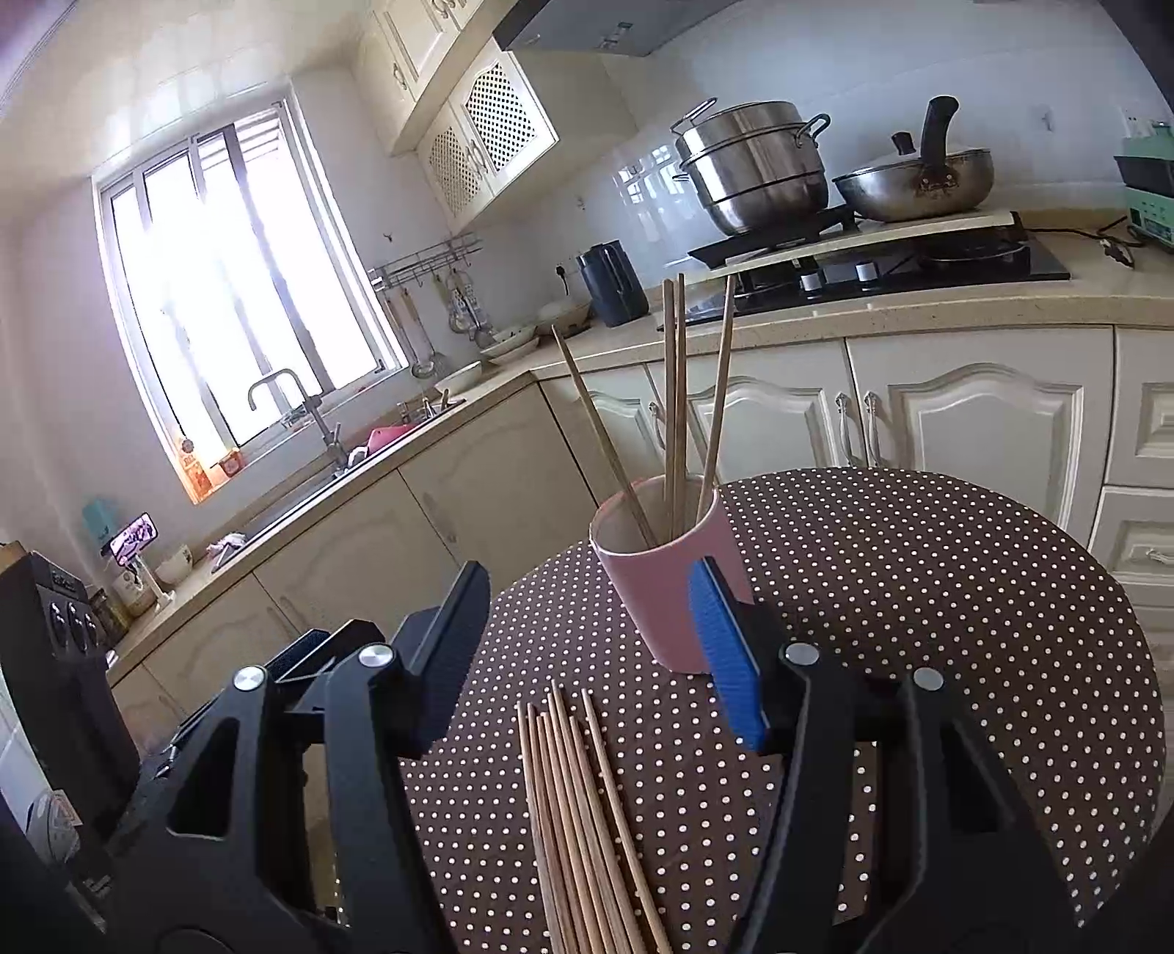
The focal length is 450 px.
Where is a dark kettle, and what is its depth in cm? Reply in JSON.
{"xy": [617, 296], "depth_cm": 114.4}
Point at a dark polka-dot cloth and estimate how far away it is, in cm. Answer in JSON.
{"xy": [902, 571], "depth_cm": 24.4}
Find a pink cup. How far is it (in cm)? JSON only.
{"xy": [650, 581], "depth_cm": 23.1}
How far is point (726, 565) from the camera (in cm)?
23.9
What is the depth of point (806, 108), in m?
0.738
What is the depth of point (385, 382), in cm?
142.5
